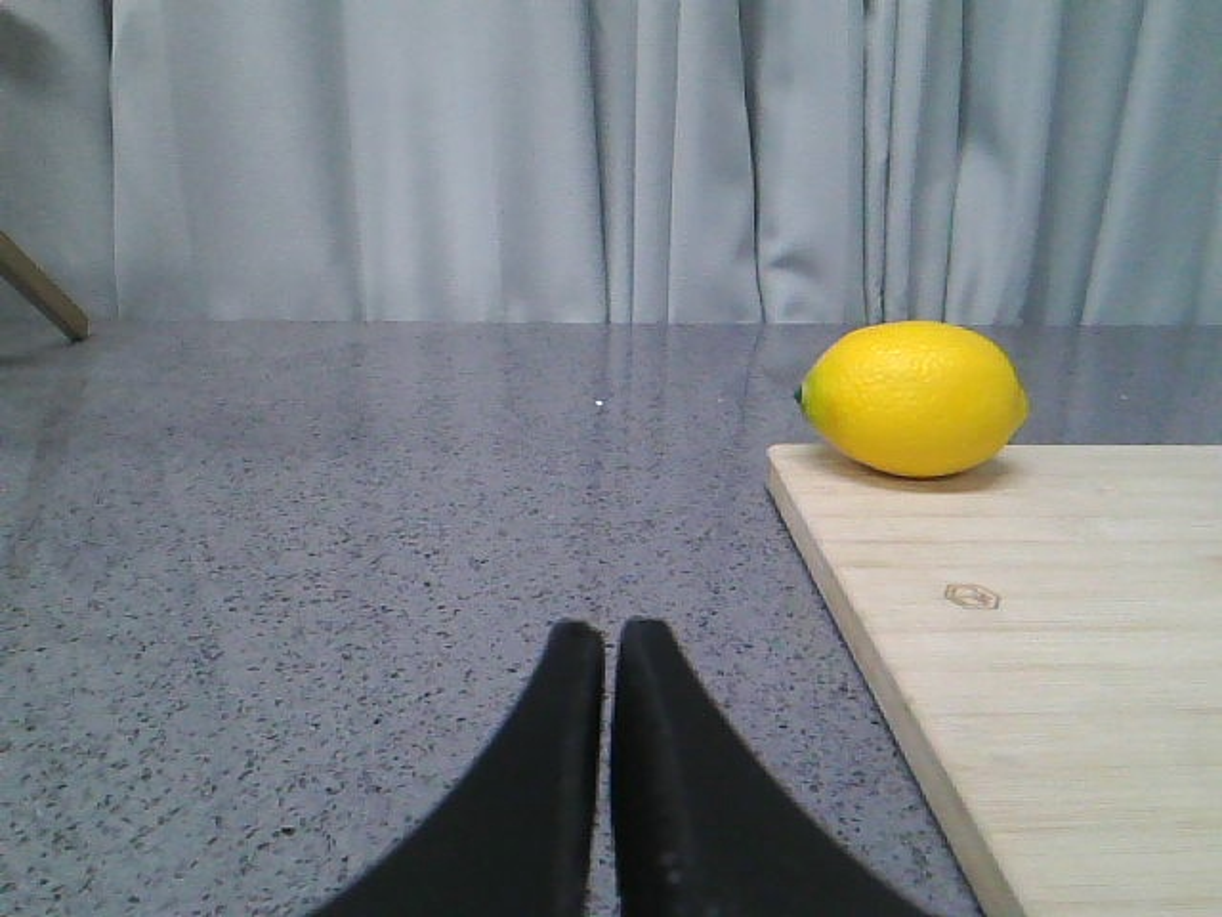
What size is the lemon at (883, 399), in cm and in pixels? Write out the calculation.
Real span: about 8.9 cm
Opposite edges: (799, 399), (1026, 399)
Span in the image = 1026 - 799 = 227 px
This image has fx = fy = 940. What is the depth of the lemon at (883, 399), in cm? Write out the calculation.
Depth = focal length * real span / span in the image = 940 * 8.9 / 227 = 36.9 cm
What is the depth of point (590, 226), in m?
0.717
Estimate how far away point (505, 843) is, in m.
0.069
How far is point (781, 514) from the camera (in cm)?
39.5
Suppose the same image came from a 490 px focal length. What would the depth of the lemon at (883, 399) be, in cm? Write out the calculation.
Depth = focal length * real span / span in the image = 490 * 8.9 / 227 = 19.2 cm
